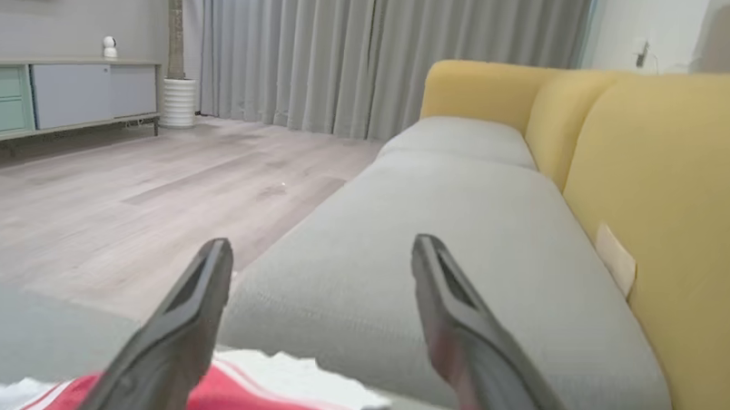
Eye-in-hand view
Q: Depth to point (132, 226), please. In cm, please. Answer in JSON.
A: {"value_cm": 151}
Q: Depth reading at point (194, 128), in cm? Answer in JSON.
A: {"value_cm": 341}
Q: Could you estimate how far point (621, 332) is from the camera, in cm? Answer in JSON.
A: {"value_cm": 59}
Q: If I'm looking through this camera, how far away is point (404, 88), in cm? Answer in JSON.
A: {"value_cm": 360}
